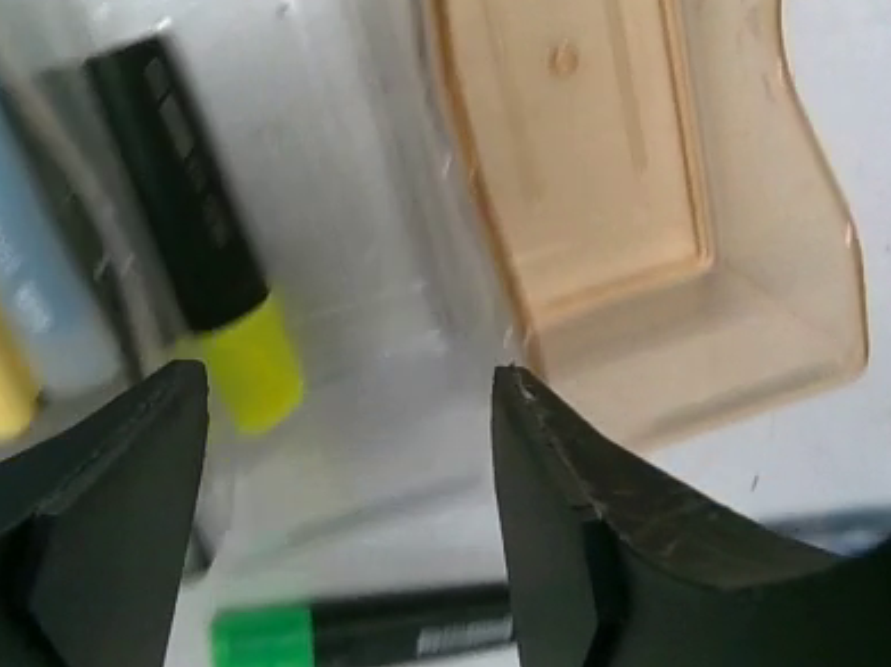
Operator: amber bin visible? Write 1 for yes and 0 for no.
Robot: 1
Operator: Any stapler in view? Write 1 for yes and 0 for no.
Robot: 0
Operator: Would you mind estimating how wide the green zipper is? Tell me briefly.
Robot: This photo doesn't show any green zipper.
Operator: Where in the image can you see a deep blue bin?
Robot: No deep blue bin in view, so I can't say.
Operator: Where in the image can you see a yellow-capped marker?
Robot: 199,235
